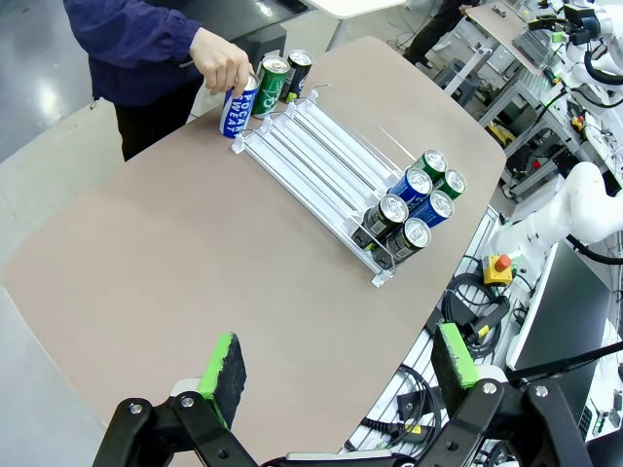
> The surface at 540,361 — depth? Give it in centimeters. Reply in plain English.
It's 79.4 cm away.
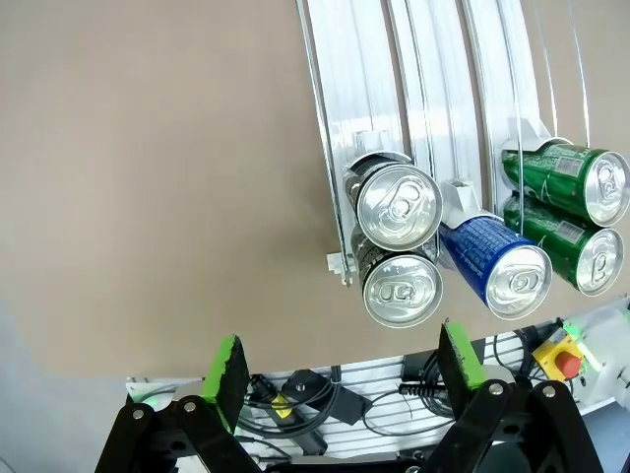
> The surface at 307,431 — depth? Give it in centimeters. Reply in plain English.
It's 55.6 cm away.
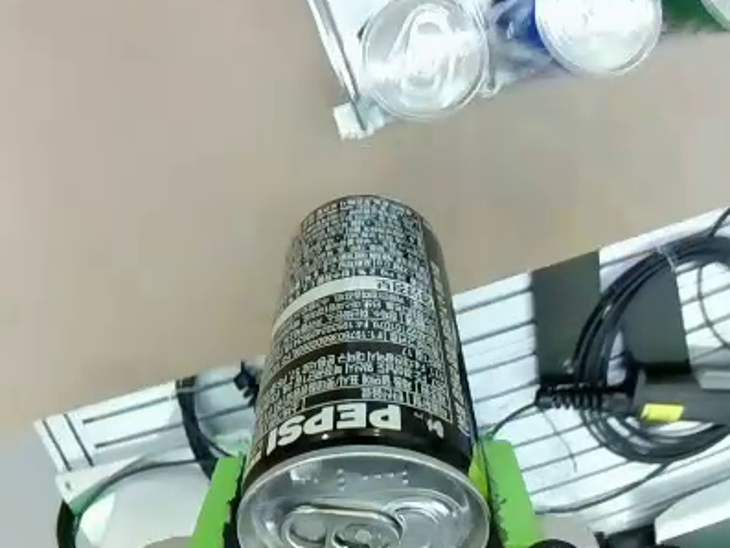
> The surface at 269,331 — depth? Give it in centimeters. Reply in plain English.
It's 43.7 cm away.
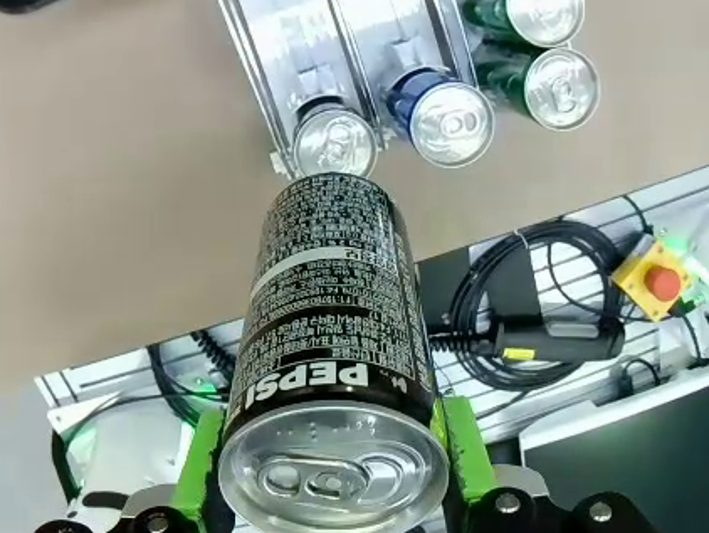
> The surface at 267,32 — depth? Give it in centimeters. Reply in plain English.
It's 44.7 cm away.
